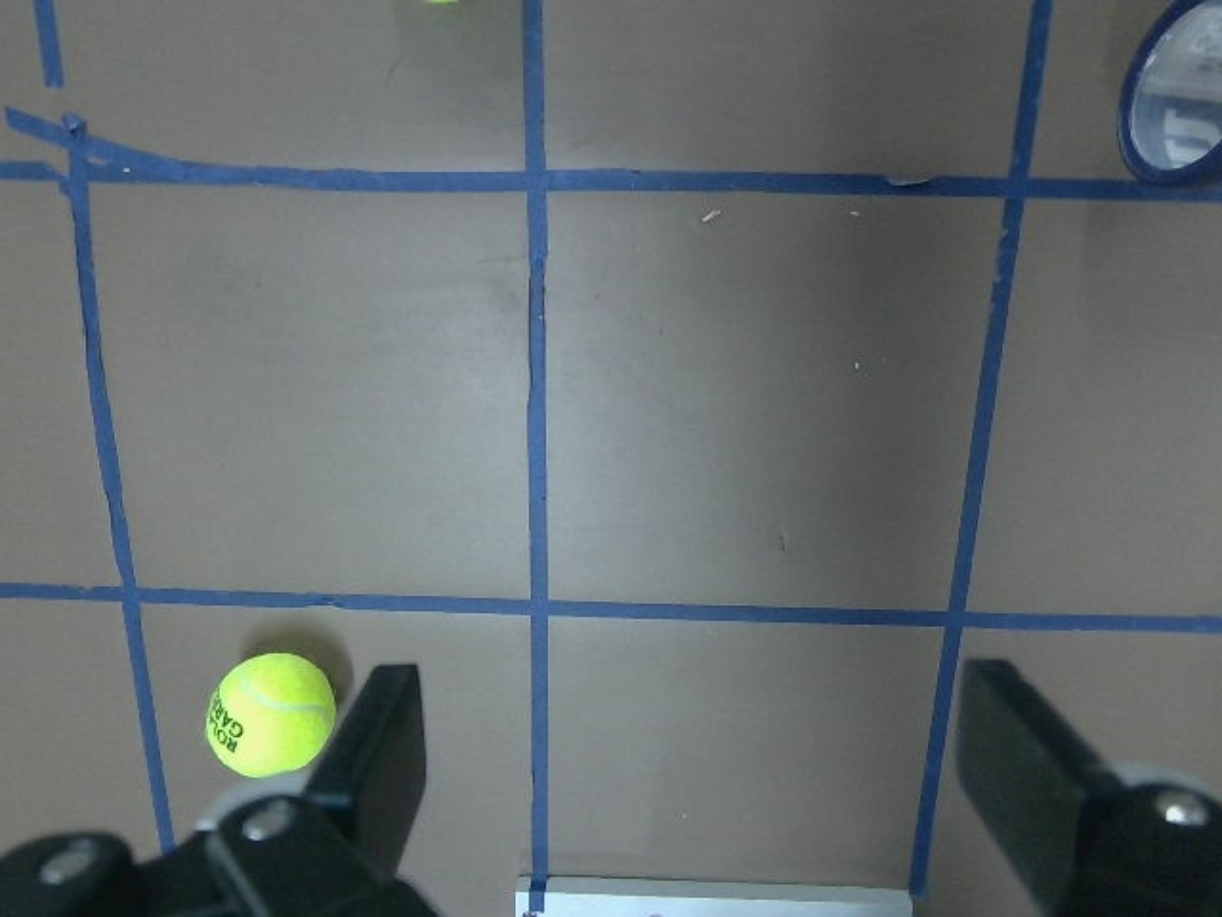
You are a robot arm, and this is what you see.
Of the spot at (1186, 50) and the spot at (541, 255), the spot at (1186, 50) is higher.
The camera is 469 mm above the table.
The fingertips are 328 mm off the table.
